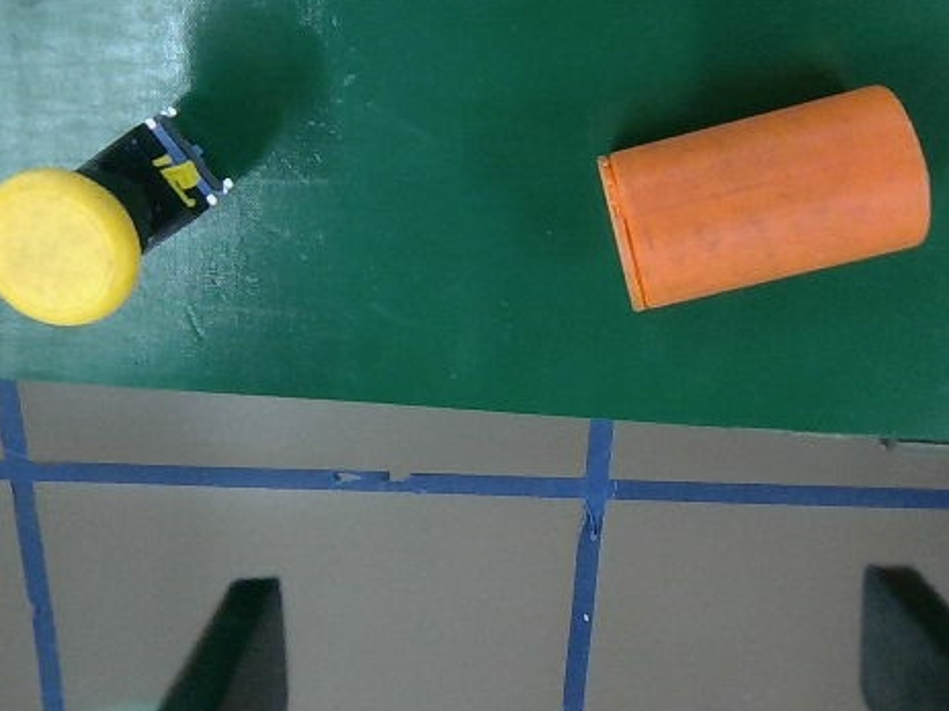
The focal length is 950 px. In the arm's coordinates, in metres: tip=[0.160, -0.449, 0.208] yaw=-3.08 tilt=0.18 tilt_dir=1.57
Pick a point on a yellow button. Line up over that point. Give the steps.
Yellow button: at (56, 238)
Going straight down, the gripper lands at: (538, 299)
Gap right in the image ≈ -0.116 m
Gap up in the image ≈ 0.041 m
Image right, in the arm's axes = (cos(yaw), sin(yaw)) = (cos(-3.08), sin(-3.08)) = (-0.998, -0.062)
Image up, in the arm's axes = (-sin(yaw), cos(yaw)) = (0.062, -0.998)
Move = gap right * image right + gap up * image up = -0.116 * (-0.998, -0.062) + 0.041 * (0.062, -0.998) = (0.118, -0.034) m
Goal = tip + move = (0.160, -0.449) + (0.118, -0.034) = (0.278, -0.483) m
Distance to move = sqrt(0.118^2 + (-0.034)^2) = 0.123 m
Lined up before the move (within 0.02 m)? 0.123 >= 0.02, so no
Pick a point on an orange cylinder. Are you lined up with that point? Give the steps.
Orange cylinder: at (808, 187)
Going straight down, the gripper lands at: (538, 299)
Gap right in the image ≈ 0.074 m
Gap up in the image ≈ 0.041 m
Image right, in the arm's axes = (cos(yaw), sin(yaw)) = (cos(-3.08), sin(-3.08)) = (-0.998, -0.062)
Image up, in the arm's axes = (-sin(yaw), cos(yaw)) = (0.062, -0.998)
Move = gap right * image right + gap up * image up = 0.074 * (-0.998, -0.062) + 0.041 * (0.062, -0.998) = (-0.071, -0.046) m
Goal = tip + move = (0.160, -0.449) + (-0.071, -0.046) = (0.089, -0.495) m
Distance to move = sqrt((-0.071)^2 + (-0.046)^2) = 0.085 m
Lined up (within 0.02 m)? 0.085 >= 0.02, so no
